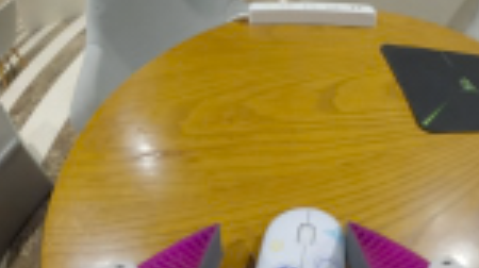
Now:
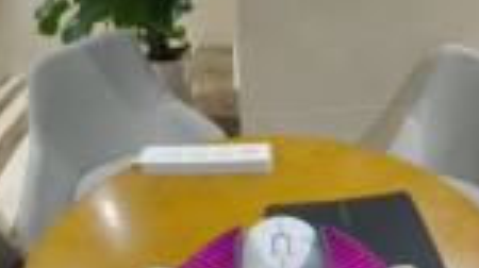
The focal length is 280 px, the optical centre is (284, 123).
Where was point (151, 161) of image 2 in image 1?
[260, 9]
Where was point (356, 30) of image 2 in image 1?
out of view
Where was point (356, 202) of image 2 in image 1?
[452, 55]
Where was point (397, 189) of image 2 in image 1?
out of view
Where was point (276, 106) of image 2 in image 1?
hidden
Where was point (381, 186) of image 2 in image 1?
[468, 50]
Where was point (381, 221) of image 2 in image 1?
[476, 69]
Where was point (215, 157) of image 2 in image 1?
[326, 9]
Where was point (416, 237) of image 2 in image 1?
out of view
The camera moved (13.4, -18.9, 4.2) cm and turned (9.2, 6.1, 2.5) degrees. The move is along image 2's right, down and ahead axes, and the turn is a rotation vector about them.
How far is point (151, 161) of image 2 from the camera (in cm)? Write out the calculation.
In image 1: (260, 9)
Lens distortion: too large to triangulate
Estimated depth ≈ 45.2 cm
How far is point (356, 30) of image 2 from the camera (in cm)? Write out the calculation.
In image 1: out of view, so can't triangulate
Estimated depth ≈ 87.3 cm
